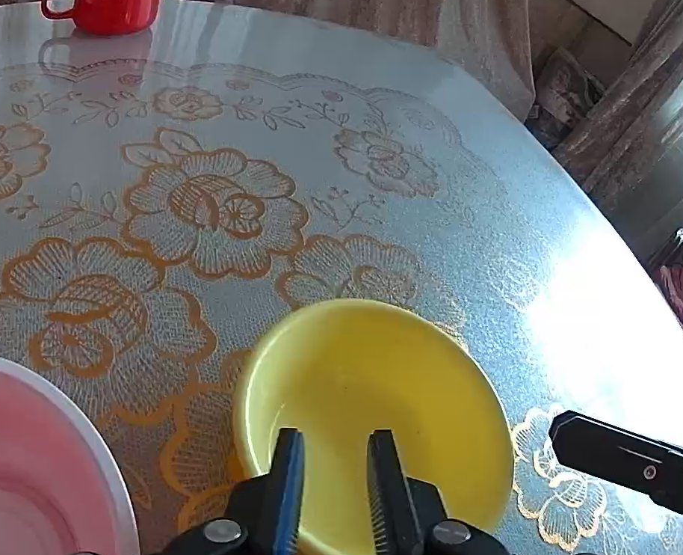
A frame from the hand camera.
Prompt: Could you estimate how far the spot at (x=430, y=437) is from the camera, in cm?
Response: It's about 20.2 cm away.

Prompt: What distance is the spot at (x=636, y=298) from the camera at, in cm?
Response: The spot at (x=636, y=298) sits about 40.9 cm away.

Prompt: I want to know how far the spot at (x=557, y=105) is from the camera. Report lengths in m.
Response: About 2.164 m from the camera.

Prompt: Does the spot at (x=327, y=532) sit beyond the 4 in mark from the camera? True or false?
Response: True.

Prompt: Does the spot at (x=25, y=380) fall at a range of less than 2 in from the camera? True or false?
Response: False.

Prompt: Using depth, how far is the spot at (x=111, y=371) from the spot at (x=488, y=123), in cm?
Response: roughly 51.0 cm

